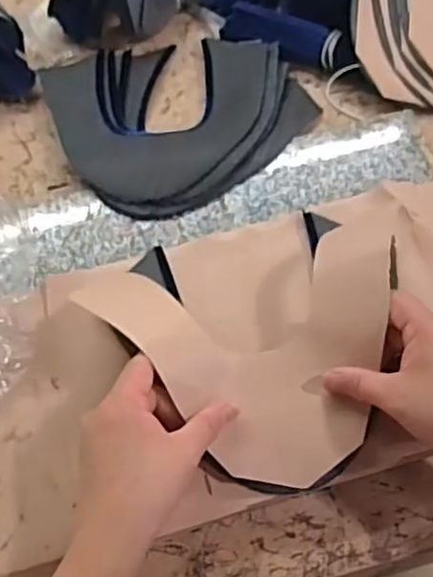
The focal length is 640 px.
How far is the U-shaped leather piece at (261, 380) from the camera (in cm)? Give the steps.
Opposite edges: (69, 299), (390, 299)
True span: about 21.2 cm
Apparent span = 390 - 69 = 321 px
Distance = focal length * true span / apparent span = 640 * 21.2 / 321 = 42.3 cm
